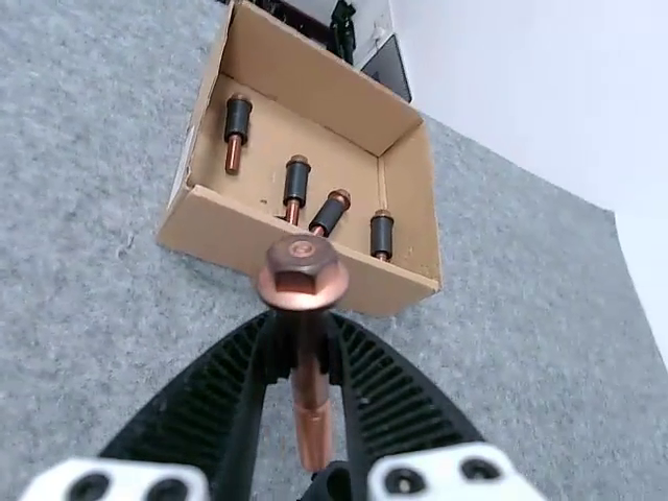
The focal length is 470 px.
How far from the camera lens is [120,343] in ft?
0.88

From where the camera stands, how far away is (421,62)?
1047 mm

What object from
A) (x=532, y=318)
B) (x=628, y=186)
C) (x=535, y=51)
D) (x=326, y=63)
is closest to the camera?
(x=326, y=63)

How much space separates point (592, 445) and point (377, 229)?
0.915ft

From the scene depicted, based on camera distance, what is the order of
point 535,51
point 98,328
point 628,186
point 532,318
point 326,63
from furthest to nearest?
point 535,51
point 628,186
point 532,318
point 326,63
point 98,328

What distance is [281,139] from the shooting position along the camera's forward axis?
0.39m

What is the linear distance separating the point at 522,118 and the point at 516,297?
17.24 inches

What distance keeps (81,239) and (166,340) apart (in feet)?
0.26

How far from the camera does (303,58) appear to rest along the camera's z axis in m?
0.37

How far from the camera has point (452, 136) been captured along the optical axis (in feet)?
1.93

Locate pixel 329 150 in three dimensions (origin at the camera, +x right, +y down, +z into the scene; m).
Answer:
(0.007, -0.082, 0.413)

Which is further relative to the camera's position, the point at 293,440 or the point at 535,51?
the point at 535,51

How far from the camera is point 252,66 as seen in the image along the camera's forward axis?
0.37m

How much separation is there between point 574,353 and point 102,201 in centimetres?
45.3

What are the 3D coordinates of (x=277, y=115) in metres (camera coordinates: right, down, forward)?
(-0.037, -0.108, 0.397)

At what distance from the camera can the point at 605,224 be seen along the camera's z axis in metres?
0.67

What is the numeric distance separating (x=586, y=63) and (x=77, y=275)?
750 mm

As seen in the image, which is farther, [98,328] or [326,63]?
[326,63]

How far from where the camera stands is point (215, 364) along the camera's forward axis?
108 millimetres

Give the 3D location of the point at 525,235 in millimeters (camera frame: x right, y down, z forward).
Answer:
(236, -11, 551)

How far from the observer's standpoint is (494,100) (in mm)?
855

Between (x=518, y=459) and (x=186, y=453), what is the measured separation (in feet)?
1.21
